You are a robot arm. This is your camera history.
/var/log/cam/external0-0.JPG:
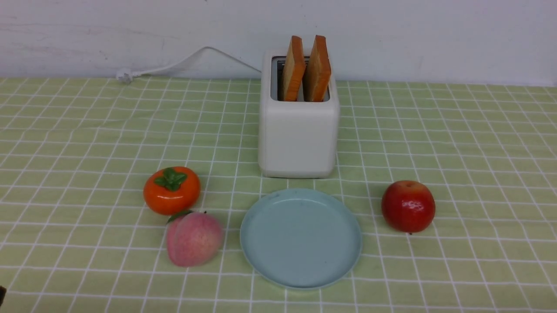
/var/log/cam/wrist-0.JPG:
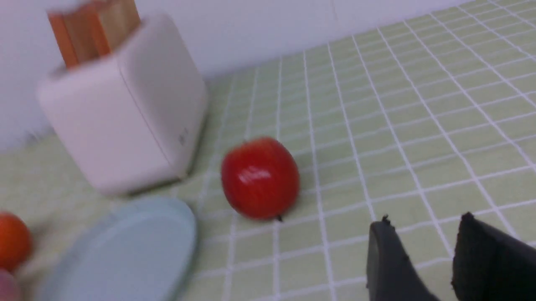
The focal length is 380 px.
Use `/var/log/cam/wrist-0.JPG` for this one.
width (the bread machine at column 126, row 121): 17 cm
